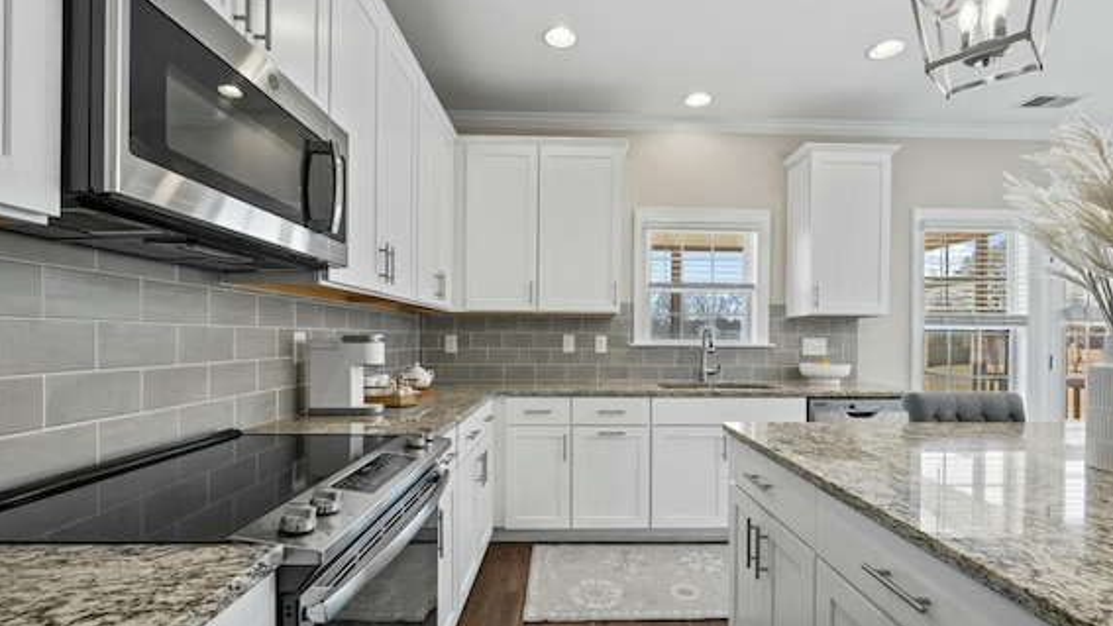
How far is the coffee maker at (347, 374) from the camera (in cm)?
206.2
